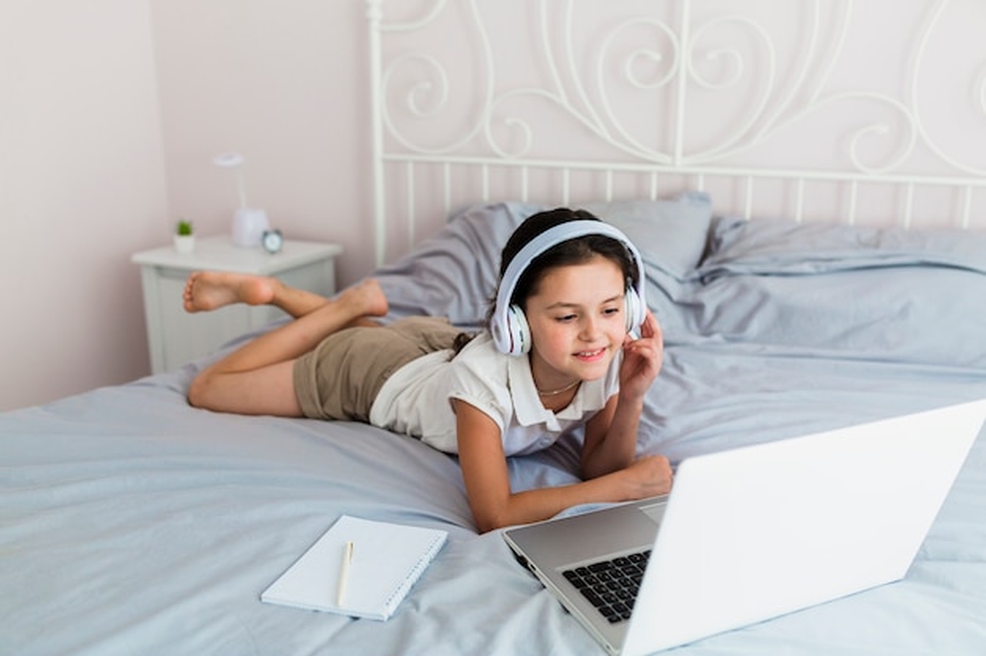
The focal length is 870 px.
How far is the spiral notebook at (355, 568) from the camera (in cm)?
95.8
